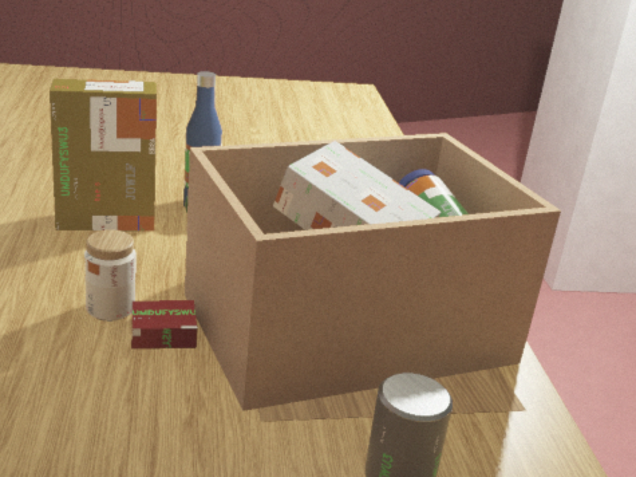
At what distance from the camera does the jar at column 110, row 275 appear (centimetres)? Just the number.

102.6

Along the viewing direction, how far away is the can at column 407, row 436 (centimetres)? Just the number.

80.0

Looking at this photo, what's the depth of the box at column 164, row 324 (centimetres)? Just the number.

101.6

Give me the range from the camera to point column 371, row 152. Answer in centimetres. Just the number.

114.3

